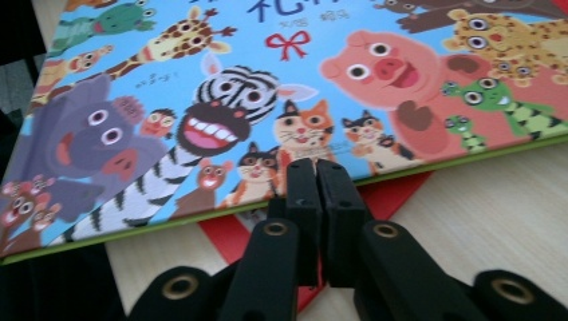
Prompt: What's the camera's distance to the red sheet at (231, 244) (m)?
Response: 0.116 m

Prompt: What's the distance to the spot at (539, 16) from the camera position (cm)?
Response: 13.7 cm

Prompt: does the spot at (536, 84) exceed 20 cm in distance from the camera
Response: no

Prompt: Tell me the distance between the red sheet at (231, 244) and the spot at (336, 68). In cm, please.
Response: 9.1 cm

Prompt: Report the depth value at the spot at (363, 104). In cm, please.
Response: 12.0 cm

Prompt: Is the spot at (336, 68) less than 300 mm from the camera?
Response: yes

